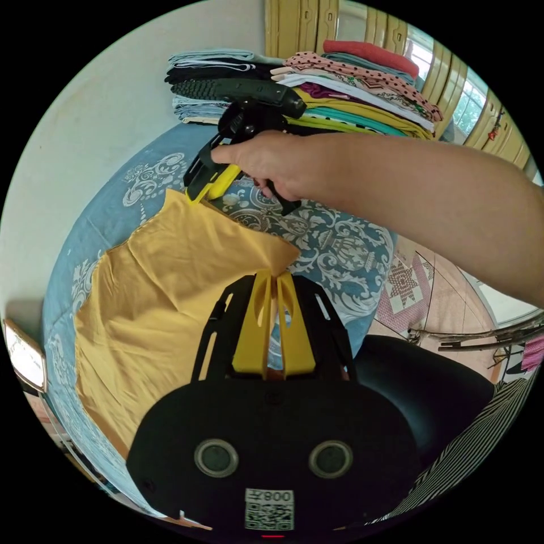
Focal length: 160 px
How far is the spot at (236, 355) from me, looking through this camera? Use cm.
It's roughly 6.5 centimetres from the lens.

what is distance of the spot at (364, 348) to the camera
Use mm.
I'd say 225 millimetres.

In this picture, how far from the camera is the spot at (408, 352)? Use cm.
Its depth is about 19.6 centimetres.

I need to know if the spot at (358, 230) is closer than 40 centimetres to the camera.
Yes.

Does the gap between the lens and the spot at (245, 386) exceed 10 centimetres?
No.

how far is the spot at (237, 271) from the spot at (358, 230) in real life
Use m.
Close to 0.241 metres.

